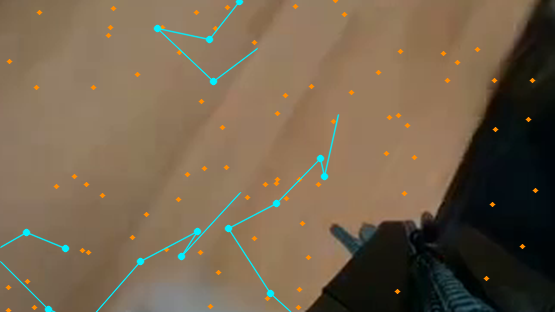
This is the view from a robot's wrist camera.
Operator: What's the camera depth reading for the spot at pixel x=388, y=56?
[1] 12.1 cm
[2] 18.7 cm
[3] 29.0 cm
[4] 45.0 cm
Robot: 4
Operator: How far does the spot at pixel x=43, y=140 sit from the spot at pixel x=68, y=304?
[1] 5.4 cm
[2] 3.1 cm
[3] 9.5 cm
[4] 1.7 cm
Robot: 3
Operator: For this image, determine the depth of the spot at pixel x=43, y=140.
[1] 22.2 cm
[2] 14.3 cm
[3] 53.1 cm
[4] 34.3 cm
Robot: 4
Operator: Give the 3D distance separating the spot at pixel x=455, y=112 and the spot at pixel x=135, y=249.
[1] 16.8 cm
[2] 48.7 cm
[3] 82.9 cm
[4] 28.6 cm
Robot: 4
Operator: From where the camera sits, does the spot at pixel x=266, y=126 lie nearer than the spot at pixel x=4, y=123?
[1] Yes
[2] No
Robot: 2
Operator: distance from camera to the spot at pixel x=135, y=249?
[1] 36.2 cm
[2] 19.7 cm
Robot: 1
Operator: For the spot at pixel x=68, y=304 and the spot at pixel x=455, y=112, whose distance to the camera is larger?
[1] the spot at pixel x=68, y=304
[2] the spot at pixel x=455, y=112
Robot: 2
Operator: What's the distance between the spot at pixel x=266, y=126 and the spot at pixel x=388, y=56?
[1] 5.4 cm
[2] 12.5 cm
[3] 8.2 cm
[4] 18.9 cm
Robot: 2
